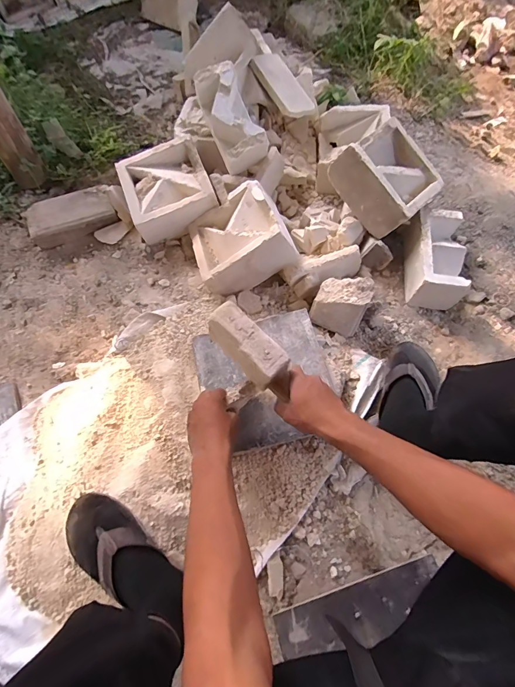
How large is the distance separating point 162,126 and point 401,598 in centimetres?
129.5

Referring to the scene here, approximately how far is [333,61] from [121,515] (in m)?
1.372

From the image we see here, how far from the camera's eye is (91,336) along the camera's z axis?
0.821 m

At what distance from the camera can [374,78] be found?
44.72 inches

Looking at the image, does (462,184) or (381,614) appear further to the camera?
(462,184)

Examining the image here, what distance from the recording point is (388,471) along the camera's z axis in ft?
1.381

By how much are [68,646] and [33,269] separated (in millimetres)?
817

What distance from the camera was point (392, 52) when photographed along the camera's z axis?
114.8 centimetres

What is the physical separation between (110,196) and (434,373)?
839 millimetres

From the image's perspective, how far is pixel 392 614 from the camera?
0.490 m

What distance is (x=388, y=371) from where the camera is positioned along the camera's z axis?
2.440 ft

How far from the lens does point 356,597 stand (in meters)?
0.505

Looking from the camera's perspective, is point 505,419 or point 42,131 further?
point 42,131

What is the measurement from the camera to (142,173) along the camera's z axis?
88.4 cm

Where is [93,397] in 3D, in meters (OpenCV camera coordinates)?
(-0.319, 0.106, 0.711)

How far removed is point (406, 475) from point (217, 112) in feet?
2.703

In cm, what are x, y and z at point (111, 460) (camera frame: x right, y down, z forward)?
(-26.4, 21.1, 65.7)

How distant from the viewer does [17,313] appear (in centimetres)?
85.2

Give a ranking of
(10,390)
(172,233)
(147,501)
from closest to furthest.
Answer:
(147,501) < (10,390) < (172,233)

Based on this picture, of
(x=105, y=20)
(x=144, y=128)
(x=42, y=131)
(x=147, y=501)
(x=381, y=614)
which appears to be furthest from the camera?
(x=105, y=20)

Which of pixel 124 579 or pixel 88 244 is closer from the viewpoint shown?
pixel 124 579

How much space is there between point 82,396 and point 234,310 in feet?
1.257

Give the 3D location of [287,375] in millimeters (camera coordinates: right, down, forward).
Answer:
(48, 51, 579)
